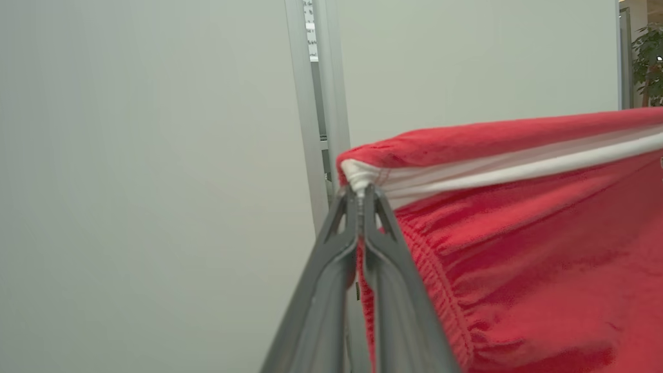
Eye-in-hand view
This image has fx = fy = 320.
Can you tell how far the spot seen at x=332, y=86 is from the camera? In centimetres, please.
About 49.7cm
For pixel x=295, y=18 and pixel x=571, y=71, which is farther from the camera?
Pixel x=571, y=71
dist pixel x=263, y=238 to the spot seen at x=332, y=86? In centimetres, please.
About 26.0cm
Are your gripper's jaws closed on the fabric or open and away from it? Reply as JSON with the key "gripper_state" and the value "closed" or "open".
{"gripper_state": "closed"}
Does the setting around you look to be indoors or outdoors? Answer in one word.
Indoors
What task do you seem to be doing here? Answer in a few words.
Holding up a red garment
